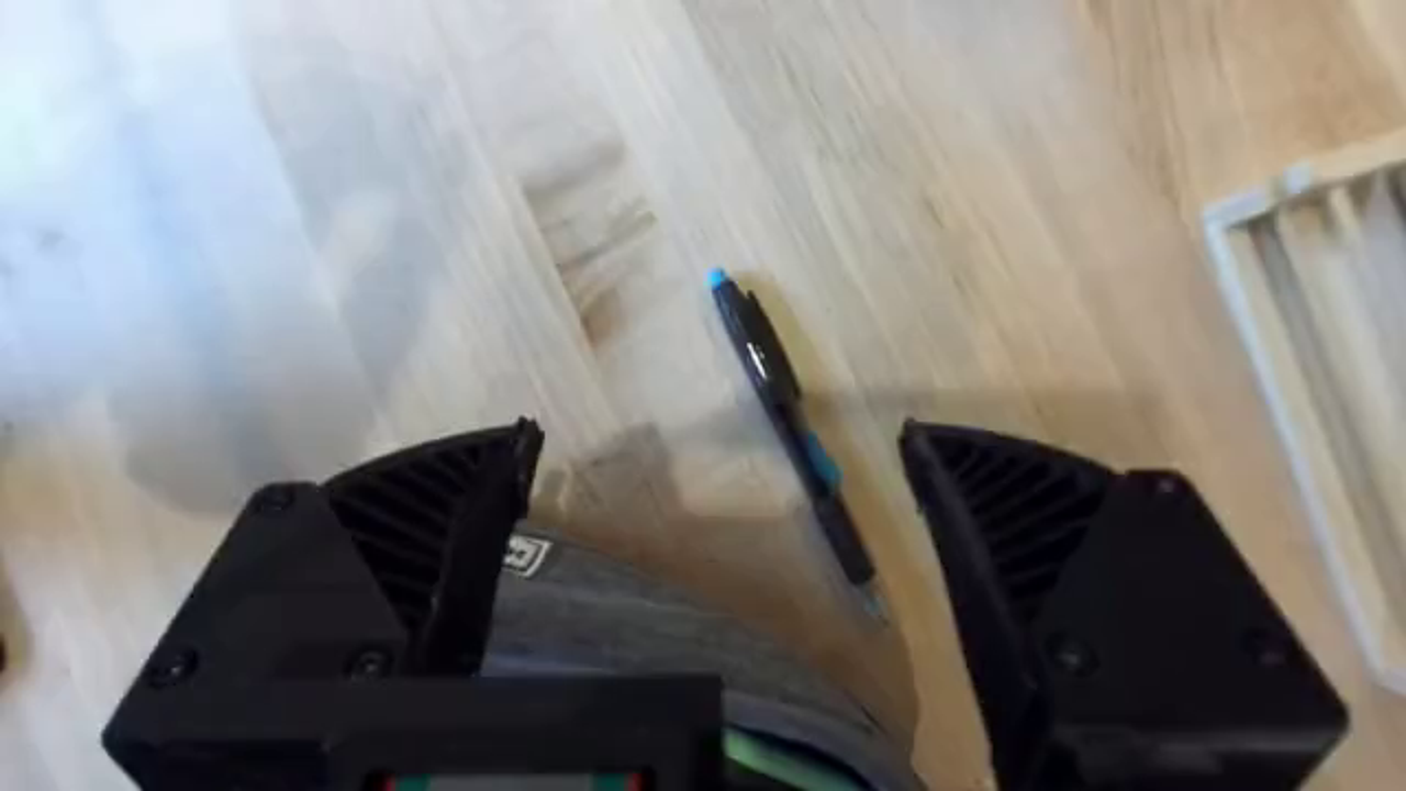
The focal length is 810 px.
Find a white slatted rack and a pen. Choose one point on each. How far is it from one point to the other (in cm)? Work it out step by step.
White slatted rack: pixel (1319, 308), depth ≈ 29.0 cm
Pen: pixel (785, 418), depth ≈ 31.2 cm
Difference in the image plane ≈ 19.5 cm
Depth difference = 31.2 - 29.0 = 2.2 cm
Total distance = √(difference in the image plane² + depth difference²) = √(19.5² + 2.2²) = 19.6 cm
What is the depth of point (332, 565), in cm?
12.7
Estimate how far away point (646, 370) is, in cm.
32.5
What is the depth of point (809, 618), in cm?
31.4
